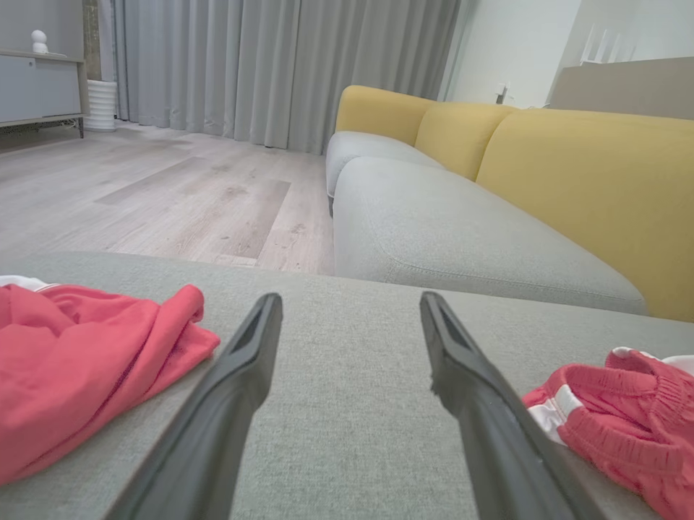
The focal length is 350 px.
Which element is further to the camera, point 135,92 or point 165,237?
point 135,92

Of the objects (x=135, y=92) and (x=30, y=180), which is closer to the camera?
(x=30, y=180)

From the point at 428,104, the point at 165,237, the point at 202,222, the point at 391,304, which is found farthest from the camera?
the point at 428,104

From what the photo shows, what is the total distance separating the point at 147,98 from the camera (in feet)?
10.97

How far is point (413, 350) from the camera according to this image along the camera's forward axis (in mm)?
286

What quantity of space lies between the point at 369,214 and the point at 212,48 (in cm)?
329.2

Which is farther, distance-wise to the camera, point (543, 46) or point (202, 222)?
point (543, 46)

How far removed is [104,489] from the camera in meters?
0.15

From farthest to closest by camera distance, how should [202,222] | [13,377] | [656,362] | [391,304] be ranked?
1. [202,222]
2. [391,304]
3. [656,362]
4. [13,377]

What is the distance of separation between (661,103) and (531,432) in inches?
59.62

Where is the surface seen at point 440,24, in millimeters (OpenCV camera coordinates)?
(869, -2181, 3308)

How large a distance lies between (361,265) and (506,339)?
364mm

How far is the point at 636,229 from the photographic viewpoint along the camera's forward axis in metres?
0.76

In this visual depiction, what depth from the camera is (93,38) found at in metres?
2.61

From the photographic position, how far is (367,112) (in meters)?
2.71

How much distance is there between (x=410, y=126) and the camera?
106.44 inches

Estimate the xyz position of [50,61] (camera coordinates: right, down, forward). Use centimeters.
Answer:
(-172.4, -116.5, 202.7)

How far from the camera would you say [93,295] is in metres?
0.26

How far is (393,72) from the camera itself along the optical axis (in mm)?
3429

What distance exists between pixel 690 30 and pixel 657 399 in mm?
1818

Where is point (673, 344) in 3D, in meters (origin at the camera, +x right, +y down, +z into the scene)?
(0.381, 0.099, 0.391)

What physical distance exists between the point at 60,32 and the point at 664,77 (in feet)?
11.47

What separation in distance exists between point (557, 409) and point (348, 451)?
137 millimetres
